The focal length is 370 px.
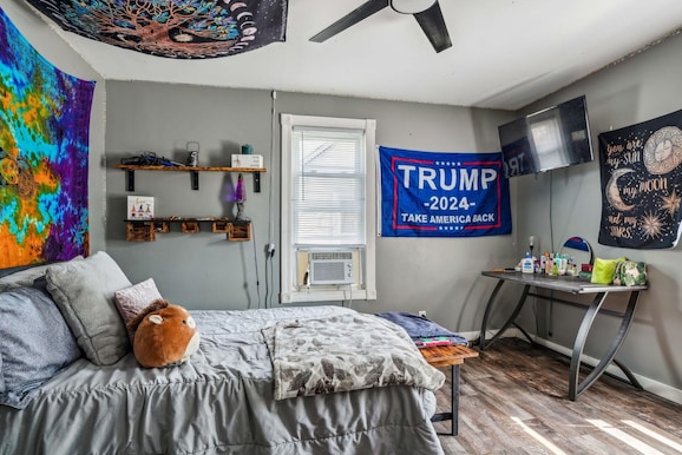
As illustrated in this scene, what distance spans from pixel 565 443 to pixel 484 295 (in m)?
1.94

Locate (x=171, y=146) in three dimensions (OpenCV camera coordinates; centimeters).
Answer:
(-148, -71, 329)

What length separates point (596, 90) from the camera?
3.02 metres

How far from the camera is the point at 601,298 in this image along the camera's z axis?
98.8 inches

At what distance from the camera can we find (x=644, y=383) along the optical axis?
2623 mm

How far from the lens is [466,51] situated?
267 cm

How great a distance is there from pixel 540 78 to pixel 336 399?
311cm

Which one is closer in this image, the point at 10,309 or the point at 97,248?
the point at 10,309

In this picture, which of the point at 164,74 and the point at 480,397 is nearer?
the point at 480,397

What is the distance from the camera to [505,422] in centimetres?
223

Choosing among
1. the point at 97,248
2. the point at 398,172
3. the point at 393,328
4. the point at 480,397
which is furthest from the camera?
the point at 398,172

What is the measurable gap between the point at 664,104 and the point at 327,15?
2.38 meters

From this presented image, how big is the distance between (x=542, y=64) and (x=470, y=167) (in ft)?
3.82

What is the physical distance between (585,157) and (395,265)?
1842mm

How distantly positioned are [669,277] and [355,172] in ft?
8.32

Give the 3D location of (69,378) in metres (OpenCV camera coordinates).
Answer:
(-1.06, 0.59, 1.50)

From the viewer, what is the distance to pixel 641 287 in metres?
2.55

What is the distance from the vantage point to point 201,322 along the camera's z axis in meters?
2.36

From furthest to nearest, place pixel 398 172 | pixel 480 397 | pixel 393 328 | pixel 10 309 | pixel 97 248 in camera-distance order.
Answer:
pixel 398 172 → pixel 97 248 → pixel 480 397 → pixel 393 328 → pixel 10 309

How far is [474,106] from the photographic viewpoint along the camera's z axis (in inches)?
151

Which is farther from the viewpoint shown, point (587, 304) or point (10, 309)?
point (587, 304)

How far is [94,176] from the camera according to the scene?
3.04 m

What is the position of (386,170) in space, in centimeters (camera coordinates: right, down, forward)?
(45, -56, 361)
